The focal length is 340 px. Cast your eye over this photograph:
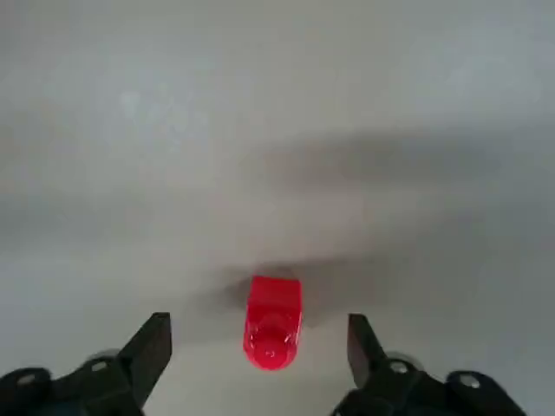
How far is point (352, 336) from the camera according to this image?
0.127 metres

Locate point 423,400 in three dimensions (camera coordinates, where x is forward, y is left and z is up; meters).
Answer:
(0.092, -0.040, -0.052)

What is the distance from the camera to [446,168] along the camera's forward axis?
0.631 feet

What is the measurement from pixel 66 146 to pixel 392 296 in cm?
21.5

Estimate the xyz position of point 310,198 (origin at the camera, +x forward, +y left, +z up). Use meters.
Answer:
(0.198, -0.018, 0.008)

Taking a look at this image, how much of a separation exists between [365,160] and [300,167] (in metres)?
0.037

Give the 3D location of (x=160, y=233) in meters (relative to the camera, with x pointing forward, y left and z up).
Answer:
(0.204, 0.072, -0.013)

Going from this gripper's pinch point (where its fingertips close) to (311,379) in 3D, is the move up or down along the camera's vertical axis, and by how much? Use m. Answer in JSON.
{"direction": "down", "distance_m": 0.060}

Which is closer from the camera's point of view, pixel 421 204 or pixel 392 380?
pixel 392 380

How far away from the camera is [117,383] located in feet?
0.297

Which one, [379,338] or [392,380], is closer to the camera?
[392,380]

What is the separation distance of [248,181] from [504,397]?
14.9 cm

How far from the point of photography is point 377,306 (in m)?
0.211

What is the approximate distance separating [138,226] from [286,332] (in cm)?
11.0

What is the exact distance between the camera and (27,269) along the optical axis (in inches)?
8.32

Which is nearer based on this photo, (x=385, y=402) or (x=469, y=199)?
(x=385, y=402)

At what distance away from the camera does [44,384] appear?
9.5 cm

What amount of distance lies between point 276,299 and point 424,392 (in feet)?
0.325

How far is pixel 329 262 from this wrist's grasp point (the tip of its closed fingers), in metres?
0.066

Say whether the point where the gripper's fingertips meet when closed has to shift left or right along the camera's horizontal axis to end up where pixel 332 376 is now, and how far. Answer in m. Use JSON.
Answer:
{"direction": "right", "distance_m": 0.044}

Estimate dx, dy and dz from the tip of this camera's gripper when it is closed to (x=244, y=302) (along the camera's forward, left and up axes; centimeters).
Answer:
(5.7, 1.4, -0.6)

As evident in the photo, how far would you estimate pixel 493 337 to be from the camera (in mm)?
214

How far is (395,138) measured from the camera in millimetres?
189

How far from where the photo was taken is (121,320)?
0.217 m

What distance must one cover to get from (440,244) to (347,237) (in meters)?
0.057
